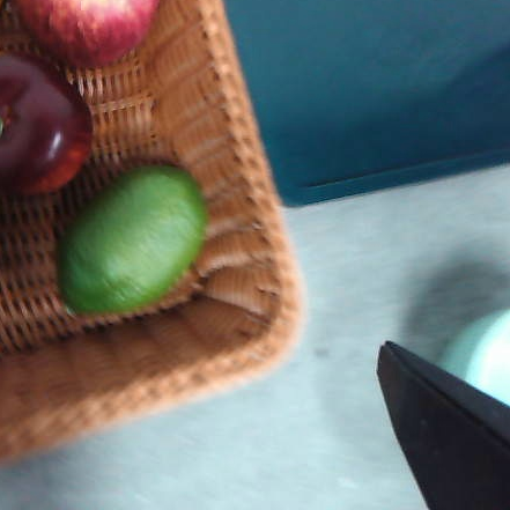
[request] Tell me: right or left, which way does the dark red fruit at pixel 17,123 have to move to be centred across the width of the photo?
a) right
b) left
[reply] a) right
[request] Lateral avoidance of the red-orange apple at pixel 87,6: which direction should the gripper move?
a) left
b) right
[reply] b) right
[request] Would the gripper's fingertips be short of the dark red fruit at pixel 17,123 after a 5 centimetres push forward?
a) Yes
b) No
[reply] a) Yes
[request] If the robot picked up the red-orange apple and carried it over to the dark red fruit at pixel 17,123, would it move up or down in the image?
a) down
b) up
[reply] a) down
